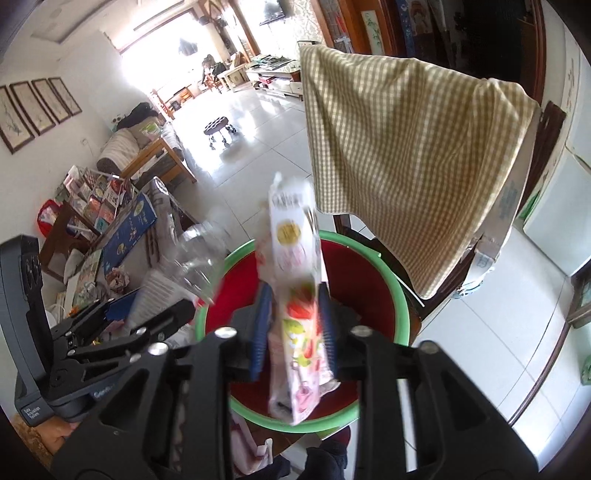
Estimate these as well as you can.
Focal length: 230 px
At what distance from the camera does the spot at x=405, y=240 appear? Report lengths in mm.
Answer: About 400mm.
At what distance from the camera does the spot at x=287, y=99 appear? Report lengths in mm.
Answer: About 2564mm.
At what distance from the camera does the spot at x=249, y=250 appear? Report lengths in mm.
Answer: About 300mm.
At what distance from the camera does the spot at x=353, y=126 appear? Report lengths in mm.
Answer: About 356mm.
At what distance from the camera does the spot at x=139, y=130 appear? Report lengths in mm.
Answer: About 2507mm.
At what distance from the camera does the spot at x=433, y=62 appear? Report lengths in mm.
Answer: About 1448mm.
